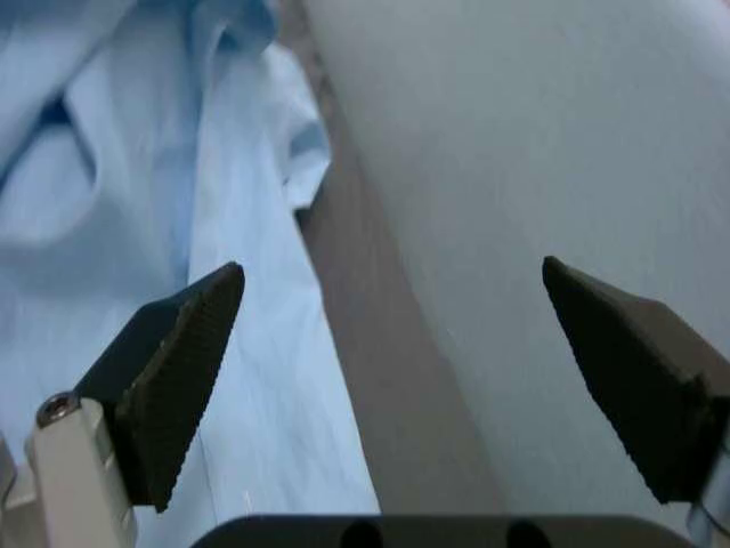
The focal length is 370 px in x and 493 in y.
If I'm looking through this camera, how far away is point (508, 256) (inches)?
17.0 in
Tell me the distance from the viewpoint to point (553, 113). (Unit: inches)
15.9 in
Could you work out the distance between point (599, 163) and point (508, 256) (inches)?
4.5 in
Depth check: which is nearer the camera, point (689, 275) or point (587, 172)?
point (689, 275)
Which is at less depth: point (576, 393) or point (597, 343)?
point (597, 343)
Depth estimate for point (599, 163), please. (Unit: inches)
14.7 in
What is the true 3D distance from point (553, 113) to point (689, 275) (inches)?
6.9 in
